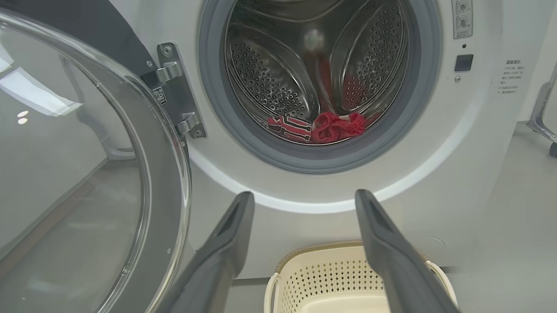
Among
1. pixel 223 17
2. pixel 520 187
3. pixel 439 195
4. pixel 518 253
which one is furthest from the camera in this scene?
pixel 520 187

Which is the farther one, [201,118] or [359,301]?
[359,301]

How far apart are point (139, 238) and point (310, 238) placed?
30.4 cm

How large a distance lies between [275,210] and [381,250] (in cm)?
39.1

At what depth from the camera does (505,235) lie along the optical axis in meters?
0.580

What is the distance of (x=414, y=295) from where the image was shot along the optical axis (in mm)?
58

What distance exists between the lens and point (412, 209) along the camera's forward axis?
432 millimetres

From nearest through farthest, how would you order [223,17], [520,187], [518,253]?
[223,17]
[518,253]
[520,187]

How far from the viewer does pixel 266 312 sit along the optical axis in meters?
0.376

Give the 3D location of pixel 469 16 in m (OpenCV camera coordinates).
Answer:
(0.226, -0.168, 0.289)

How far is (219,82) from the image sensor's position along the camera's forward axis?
1.221ft

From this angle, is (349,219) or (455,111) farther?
(349,219)

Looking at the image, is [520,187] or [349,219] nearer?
[349,219]

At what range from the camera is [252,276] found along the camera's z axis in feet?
1.887

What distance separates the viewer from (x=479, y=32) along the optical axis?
0.294 metres

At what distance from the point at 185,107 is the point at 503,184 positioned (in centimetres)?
91.3

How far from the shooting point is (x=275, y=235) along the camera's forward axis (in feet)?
1.616

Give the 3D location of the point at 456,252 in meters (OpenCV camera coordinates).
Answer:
(0.361, 0.194, 0.480)

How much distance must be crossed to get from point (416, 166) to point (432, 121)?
0.248 ft

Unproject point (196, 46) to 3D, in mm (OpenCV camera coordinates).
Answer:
(-105, -142, 348)

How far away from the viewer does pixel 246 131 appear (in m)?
0.407

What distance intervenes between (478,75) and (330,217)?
1.017ft

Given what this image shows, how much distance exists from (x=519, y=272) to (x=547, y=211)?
0.261 metres
